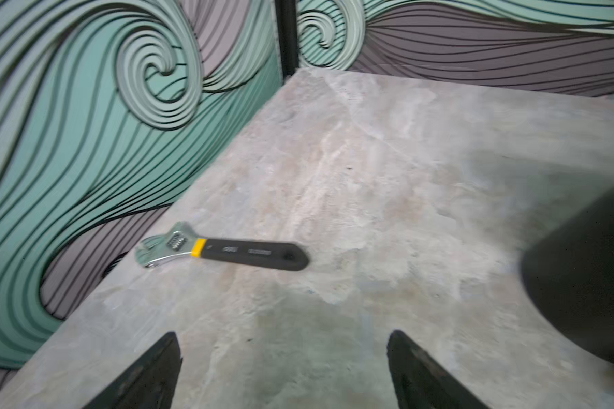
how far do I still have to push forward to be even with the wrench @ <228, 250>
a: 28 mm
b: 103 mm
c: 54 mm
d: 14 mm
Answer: b
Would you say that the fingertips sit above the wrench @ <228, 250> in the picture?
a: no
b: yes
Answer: a
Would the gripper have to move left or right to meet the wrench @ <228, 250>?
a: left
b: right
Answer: a
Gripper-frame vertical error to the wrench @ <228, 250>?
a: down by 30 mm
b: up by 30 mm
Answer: a
